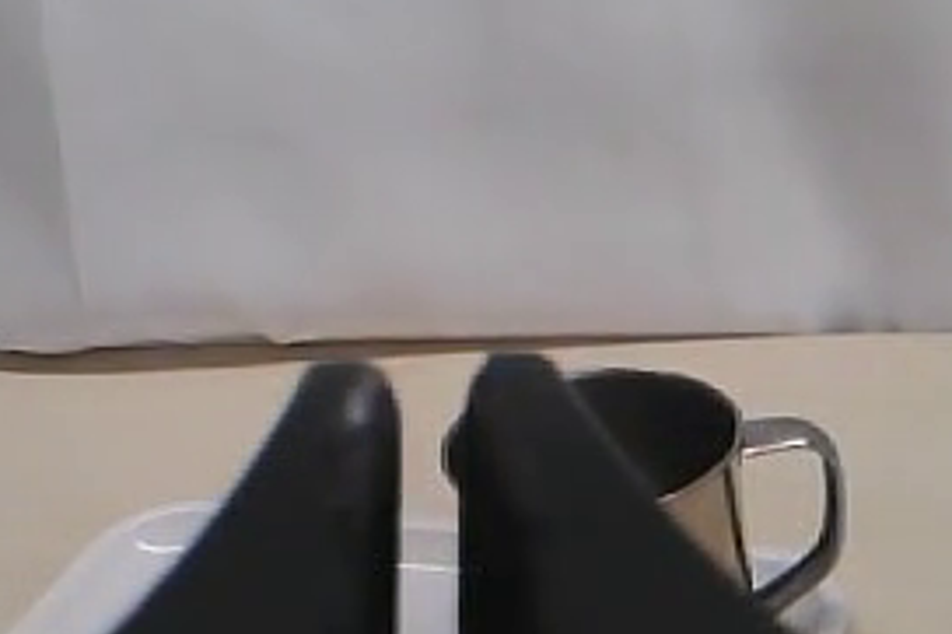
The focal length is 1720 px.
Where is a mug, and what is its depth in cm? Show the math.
Position in the image: (680, 436)
Opposite edges: (638, 367), (834, 563)
Size in pixels = √((834 − 638)² + (563 − 367)²) = 277 px
Real size ≈ 7.7 cm
Depth = focal length × real size ÷ size in pixels = 1720 × 7.7 ÷ 277 = 47.8 cm
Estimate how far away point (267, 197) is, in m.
0.732
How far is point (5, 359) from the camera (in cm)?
80.2
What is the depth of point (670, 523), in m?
0.092
